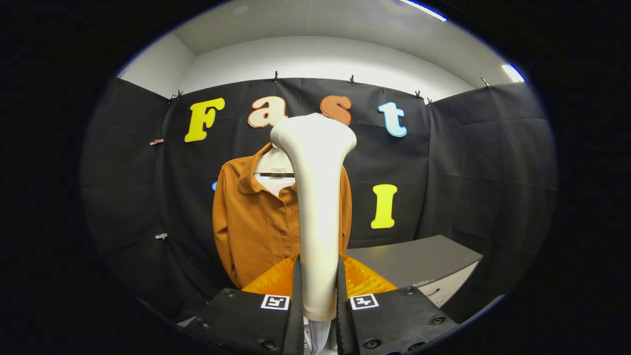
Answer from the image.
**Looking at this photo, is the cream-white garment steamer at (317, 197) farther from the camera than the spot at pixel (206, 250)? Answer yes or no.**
No.

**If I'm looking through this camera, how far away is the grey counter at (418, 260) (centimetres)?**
It's about 42.6cm away.

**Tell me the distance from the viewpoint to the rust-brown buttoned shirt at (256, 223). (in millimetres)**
Maybe 450mm.

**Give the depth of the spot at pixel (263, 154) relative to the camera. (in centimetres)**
Its depth is about 49.2cm.

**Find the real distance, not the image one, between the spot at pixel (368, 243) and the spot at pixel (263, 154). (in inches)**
Looks like 34.1in.

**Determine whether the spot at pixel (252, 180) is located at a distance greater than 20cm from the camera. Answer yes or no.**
Yes.

